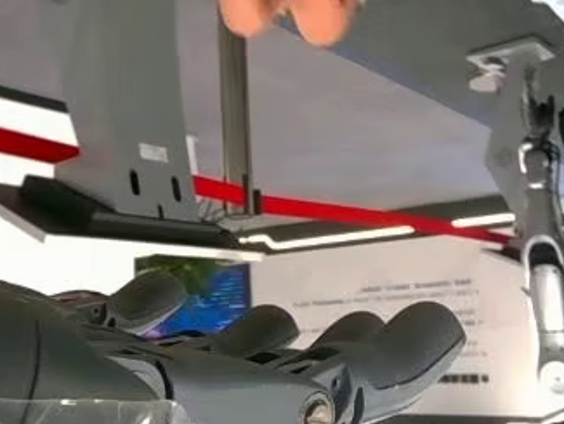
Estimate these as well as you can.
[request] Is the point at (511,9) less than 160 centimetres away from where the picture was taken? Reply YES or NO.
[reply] NO
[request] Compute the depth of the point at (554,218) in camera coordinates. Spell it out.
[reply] One hundred eighty-three centimetres
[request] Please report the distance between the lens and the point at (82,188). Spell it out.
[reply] One hundred thirty-one centimetres
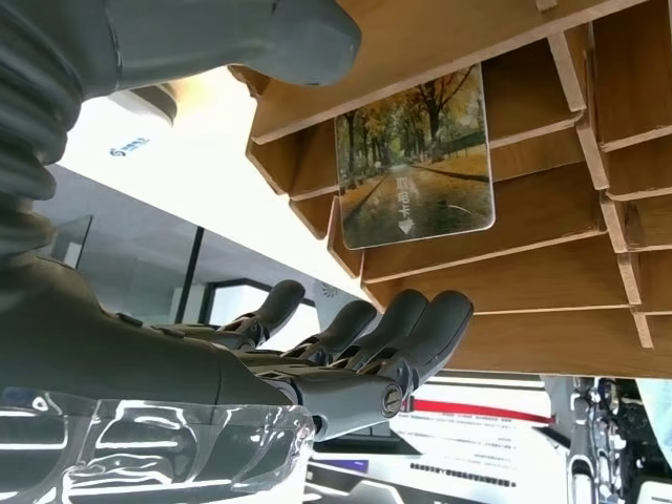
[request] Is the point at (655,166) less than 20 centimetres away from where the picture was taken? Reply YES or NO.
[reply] YES
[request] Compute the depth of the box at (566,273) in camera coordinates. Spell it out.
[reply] Sixteen centimetres
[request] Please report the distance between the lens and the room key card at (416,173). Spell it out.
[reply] Thirteen centimetres
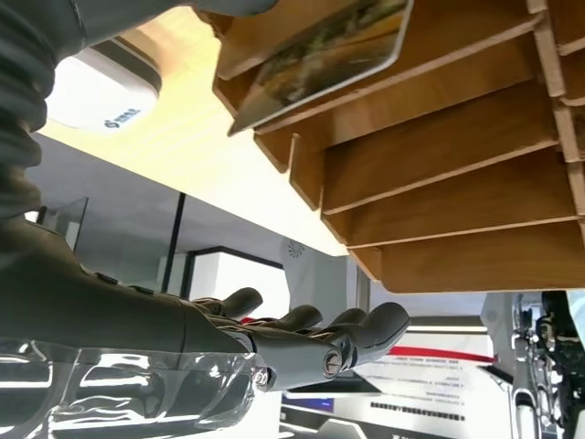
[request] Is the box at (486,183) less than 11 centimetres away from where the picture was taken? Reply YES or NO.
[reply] NO
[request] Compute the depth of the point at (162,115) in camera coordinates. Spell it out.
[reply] Thirty-two centimetres
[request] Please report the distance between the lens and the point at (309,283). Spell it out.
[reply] One hundred forty-nine centimetres
